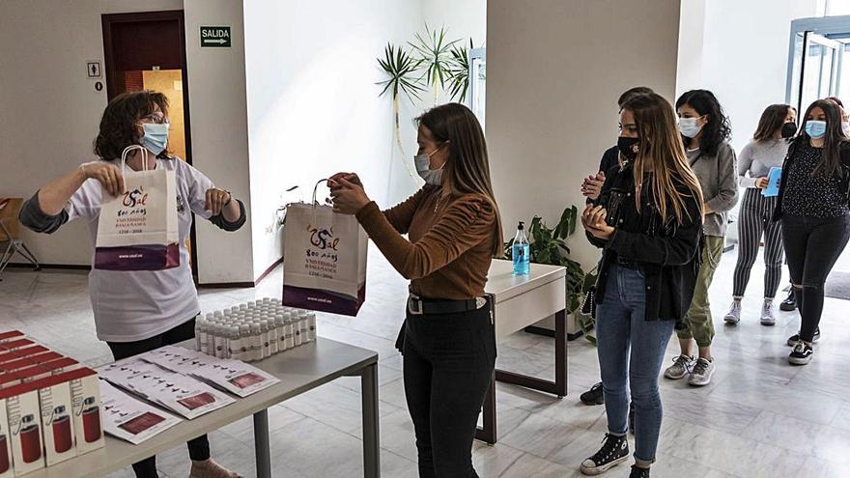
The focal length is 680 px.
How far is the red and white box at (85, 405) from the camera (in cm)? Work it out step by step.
Edge pixels: (82, 367), (92, 450)
Actual span: about 19.2 cm
Apparent span = sqrt((92 - 82)^2 + (450 - 367)^2) = 84 px
Distance from the camera = focal length * actual span / apparent span = 680 * 19.2 / 84 = 155.4 cm
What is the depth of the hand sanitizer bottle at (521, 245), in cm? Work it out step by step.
Edge pixels: (520, 221), (520, 275)
Actual span: about 26.4 cm
Apparent span = 275 - 221 = 54 px
Distance from the camera = focal length * actual span / apparent span = 680 * 26.4 / 54 = 332.4 cm
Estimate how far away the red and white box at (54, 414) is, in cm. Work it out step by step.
Edge pixels: (52, 375), (62, 461)
Actual span: about 19.0 cm
Apparent span = sqrt((62 - 52)^2 + (461 - 375)^2) = 87 px
Distance from the camera = focal length * actual span / apparent span = 680 * 19.0 / 87 = 148.5 cm
